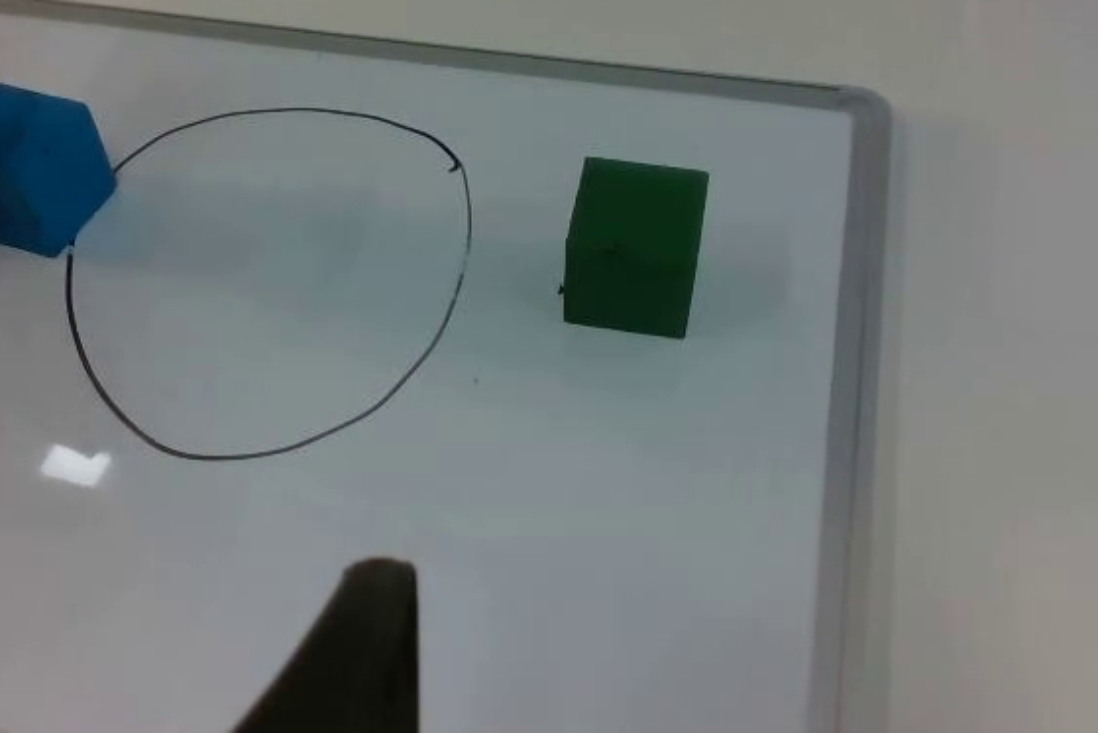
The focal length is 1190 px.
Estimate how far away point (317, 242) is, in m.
0.524
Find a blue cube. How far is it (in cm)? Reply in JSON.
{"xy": [22, 168], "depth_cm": 48.9}
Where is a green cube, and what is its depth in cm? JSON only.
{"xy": [633, 244], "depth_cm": 44.5}
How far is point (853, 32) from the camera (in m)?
0.602
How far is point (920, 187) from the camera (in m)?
0.527
